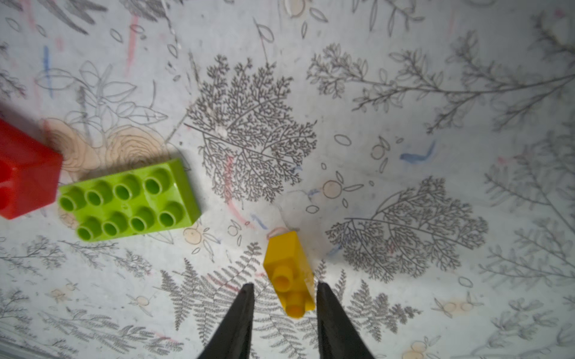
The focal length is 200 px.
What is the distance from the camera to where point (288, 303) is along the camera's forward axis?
0.09 meters

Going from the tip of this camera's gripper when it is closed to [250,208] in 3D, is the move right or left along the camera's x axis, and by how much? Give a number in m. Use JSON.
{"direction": "left", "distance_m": 0.018}

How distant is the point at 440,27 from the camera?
0.07 metres

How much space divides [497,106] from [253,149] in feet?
0.33

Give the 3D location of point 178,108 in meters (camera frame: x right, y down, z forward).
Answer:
(-0.049, -0.030, 0.092)

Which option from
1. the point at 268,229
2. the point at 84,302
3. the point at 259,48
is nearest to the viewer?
the point at 259,48

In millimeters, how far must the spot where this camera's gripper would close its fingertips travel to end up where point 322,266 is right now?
28

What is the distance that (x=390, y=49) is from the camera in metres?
0.08

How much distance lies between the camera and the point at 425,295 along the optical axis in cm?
11.3

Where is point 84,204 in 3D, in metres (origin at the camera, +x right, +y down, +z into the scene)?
(-0.101, 0.012, 0.102)

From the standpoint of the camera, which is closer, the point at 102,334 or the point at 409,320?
the point at 409,320

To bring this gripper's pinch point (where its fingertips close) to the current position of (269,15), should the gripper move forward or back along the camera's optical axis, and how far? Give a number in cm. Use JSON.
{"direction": "back", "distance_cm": 1.7}

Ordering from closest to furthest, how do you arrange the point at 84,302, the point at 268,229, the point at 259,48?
the point at 259,48 < the point at 268,229 < the point at 84,302

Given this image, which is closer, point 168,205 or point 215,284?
point 168,205

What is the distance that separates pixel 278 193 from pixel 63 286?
16.6 cm

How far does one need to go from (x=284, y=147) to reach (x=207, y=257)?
0.08 meters

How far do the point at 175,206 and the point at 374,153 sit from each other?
3.78 inches

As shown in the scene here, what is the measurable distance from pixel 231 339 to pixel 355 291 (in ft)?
0.26

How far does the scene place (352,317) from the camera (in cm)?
12.3

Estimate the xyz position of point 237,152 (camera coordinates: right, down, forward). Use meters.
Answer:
(-0.023, -0.012, 0.097)

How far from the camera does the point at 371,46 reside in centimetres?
7.8

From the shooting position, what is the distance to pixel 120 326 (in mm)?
146

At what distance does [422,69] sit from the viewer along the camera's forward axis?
7.9 centimetres

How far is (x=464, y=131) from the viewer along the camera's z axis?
0.08 metres

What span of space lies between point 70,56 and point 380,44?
5.22 inches

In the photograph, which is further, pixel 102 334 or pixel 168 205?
pixel 102 334

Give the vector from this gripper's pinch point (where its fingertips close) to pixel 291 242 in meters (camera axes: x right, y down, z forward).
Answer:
(0.003, -0.021, 0.004)
